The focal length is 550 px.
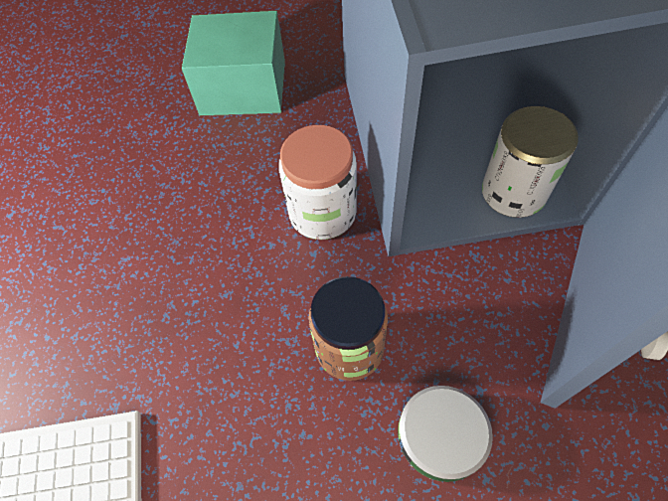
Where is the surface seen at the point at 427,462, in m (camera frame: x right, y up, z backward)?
(0.085, -0.194, -0.515)

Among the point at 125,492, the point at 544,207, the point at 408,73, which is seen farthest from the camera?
the point at 544,207

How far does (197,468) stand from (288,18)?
655mm

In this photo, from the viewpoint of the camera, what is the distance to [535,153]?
0.564 m

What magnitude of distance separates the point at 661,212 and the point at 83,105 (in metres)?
0.733

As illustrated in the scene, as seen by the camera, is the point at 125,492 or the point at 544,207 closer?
the point at 125,492

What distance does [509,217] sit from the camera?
0.658 meters

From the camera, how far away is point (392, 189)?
0.546 meters

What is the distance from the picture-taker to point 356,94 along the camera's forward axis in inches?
27.44

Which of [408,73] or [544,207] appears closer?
[408,73]

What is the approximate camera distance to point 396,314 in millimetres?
620

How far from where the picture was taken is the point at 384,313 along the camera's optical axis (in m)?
0.501

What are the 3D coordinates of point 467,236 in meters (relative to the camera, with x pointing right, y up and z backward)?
(0.152, 0.016, -0.649)

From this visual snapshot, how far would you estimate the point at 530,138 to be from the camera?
1.878 feet

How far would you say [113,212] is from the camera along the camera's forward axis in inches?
27.53

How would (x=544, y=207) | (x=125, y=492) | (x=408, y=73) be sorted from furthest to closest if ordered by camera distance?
(x=544, y=207), (x=125, y=492), (x=408, y=73)

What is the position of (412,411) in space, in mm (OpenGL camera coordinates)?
(74, -154, -537)

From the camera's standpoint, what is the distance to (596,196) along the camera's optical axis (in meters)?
0.611

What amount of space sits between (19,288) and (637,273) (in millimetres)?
649

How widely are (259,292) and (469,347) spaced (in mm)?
239

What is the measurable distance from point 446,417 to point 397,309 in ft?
0.437

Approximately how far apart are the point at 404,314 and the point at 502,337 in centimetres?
10.5
